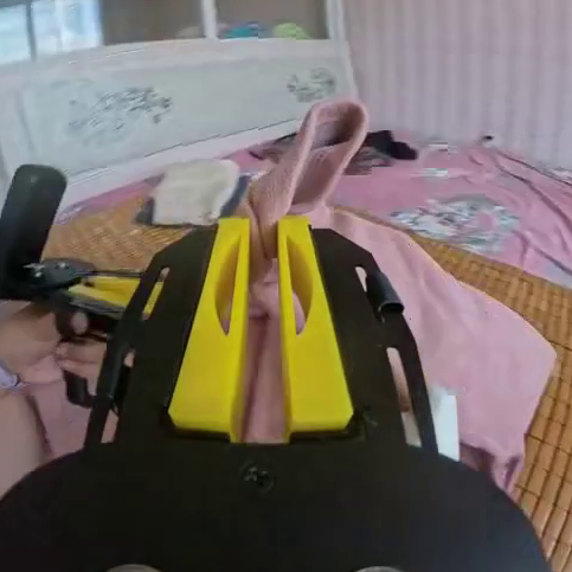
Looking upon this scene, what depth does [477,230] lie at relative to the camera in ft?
2.555

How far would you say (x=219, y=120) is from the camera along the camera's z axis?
124.7 centimetres

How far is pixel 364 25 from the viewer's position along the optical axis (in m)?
1.499

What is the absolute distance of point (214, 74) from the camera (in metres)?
1.148

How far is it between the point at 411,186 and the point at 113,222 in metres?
0.947

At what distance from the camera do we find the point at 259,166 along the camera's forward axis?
122.4 centimetres

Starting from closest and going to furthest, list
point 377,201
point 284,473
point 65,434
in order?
point 284,473
point 65,434
point 377,201

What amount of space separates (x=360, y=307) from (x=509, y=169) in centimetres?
146.1

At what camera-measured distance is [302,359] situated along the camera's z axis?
0.075 meters

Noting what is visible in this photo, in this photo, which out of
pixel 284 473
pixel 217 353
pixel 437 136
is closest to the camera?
pixel 284 473

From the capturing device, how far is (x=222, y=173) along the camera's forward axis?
35.68 inches

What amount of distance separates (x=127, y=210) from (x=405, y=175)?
0.958 meters

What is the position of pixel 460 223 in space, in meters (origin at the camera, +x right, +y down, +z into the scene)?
(0.467, -0.149, 0.816)

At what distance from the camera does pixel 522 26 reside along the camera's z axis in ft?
3.322

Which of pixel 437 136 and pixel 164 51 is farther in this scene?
pixel 437 136

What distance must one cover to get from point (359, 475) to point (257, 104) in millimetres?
1539

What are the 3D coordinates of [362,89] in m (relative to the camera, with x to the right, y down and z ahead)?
(0.483, -1.143, 1.725)

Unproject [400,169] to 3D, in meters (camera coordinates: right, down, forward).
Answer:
(0.440, -0.420, 1.163)

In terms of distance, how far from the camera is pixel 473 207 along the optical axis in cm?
88.6

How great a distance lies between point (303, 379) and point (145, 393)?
0.033 m

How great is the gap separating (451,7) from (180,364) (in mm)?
1955

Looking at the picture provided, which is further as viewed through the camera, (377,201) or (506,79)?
(506,79)

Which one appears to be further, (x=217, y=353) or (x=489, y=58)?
(x=489, y=58)
